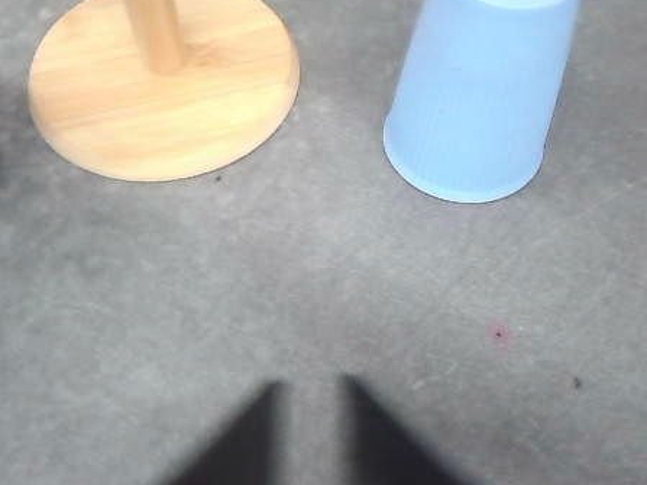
When the spot at pixel x=167, y=84 and the spot at pixel x=591, y=303 are compared by camera distance, the farther is the spot at pixel x=167, y=84.
The distance between the camera and the spot at pixel x=39, y=199 comes out to 33.2 cm.
Comparing the spot at pixel x=543, y=452 and the spot at pixel x=188, y=68, the more distant object is the spot at pixel x=188, y=68.
Straight-line distance, the spot at pixel x=591, y=303 to the spot at pixel x=188, y=68: 23.9 cm.
By my estimate, the spot at pixel x=500, y=65 is 26.7 cm from the camera.
Seen from the camera, the spot at pixel x=99, y=440 lies at a depth of 27.0 cm.
